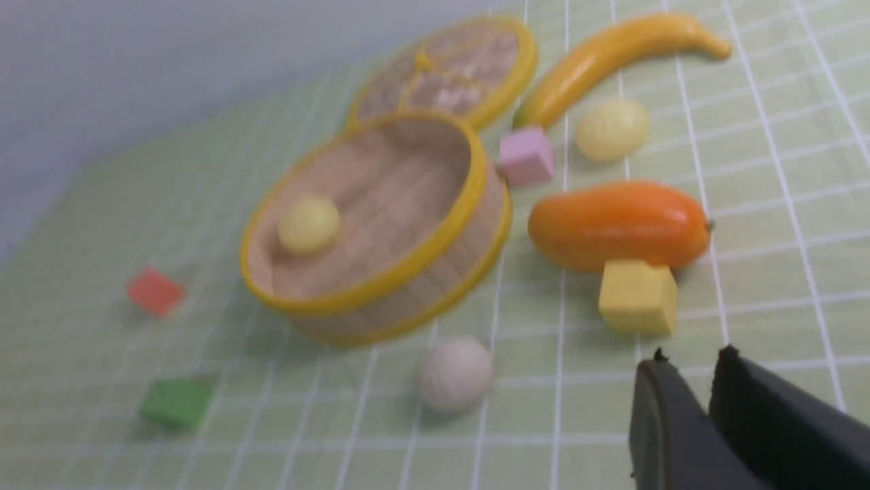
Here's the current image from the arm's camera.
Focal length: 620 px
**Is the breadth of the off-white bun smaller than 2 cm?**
No.

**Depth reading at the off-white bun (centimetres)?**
It's 38.6 cm away.

